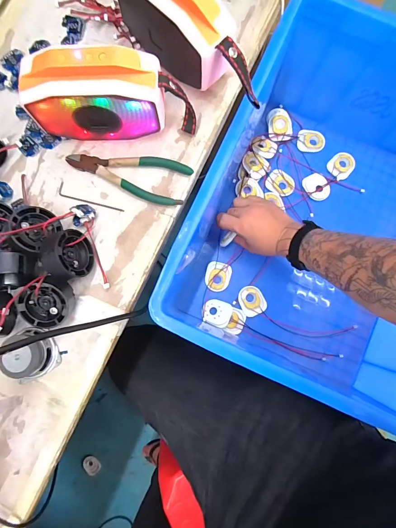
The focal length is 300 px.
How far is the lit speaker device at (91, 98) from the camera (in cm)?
33.1
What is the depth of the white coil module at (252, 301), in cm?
58.5
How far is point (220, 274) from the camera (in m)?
0.591
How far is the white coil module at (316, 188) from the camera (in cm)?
61.7
